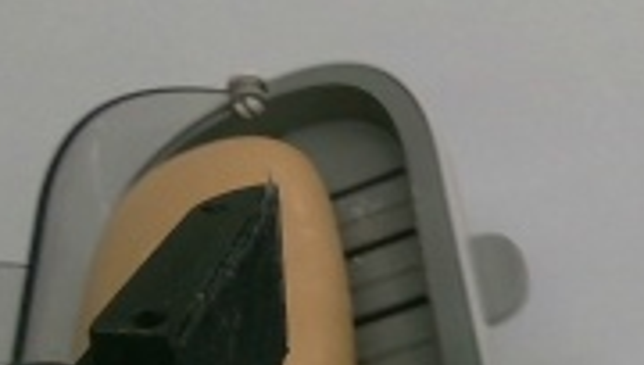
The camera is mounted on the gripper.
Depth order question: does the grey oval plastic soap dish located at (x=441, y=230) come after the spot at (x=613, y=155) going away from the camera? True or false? false
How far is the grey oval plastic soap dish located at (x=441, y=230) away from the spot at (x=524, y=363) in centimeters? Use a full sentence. The real-world distance between the grey oval plastic soap dish located at (x=441, y=230) and the spot at (x=524, y=363) is approximately 5.2 cm.
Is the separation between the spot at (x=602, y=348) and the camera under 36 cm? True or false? true
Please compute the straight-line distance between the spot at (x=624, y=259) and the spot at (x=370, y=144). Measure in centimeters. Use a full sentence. The distance of the spot at (x=624, y=259) from the spot at (x=370, y=144) is about 8.4 cm.
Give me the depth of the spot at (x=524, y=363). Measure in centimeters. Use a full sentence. The depth of the spot at (x=524, y=363) is 19.4 cm.
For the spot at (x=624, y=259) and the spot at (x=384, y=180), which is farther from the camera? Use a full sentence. For the spot at (x=624, y=259) versus the spot at (x=384, y=180), the deeper object is the spot at (x=624, y=259).
